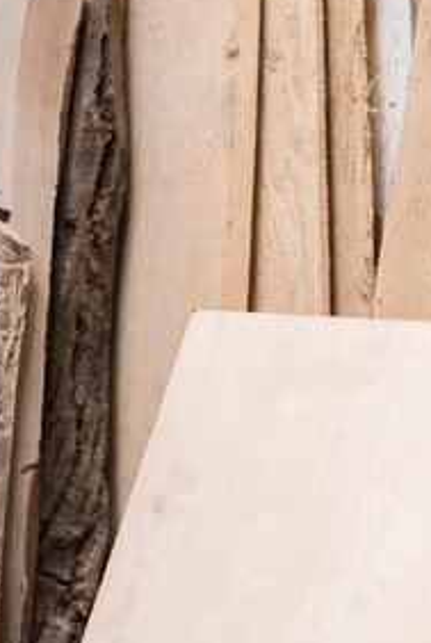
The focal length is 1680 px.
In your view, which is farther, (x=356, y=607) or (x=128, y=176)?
(x=128, y=176)

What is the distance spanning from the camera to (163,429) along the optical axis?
1.23 metres

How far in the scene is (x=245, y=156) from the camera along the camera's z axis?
4.75 ft

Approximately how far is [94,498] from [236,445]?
35cm

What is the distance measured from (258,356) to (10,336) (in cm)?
25

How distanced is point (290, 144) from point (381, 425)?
39 centimetres

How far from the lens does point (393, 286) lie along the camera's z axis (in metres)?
1.34

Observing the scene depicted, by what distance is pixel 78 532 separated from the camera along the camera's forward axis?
1490 mm

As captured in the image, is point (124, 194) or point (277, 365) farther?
point (124, 194)

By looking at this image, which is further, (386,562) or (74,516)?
(74,516)

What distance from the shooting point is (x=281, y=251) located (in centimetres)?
144

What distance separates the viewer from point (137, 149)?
153 cm

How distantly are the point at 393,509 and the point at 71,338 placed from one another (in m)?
0.47

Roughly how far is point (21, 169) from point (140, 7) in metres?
0.21

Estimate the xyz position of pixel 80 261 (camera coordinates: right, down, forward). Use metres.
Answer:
(-0.12, -0.05, 1.48)

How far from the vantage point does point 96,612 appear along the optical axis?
47.6 inches

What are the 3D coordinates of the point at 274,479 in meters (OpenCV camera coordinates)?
(0.04, 0.11, 1.15)

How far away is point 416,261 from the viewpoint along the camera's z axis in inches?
52.5

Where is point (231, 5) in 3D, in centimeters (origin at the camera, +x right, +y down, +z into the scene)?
(1, -27, 145)

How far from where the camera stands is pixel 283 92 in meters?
1.45

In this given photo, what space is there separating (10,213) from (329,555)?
46 cm
